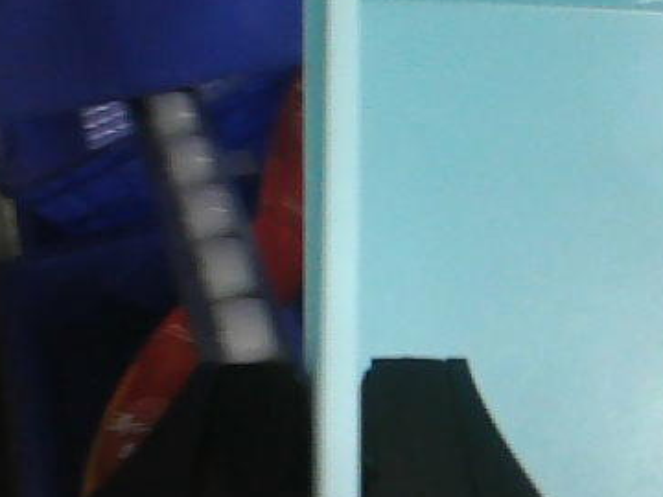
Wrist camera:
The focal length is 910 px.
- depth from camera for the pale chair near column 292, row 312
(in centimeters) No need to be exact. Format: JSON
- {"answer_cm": null}
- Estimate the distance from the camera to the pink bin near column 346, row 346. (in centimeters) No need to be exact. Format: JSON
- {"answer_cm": null}
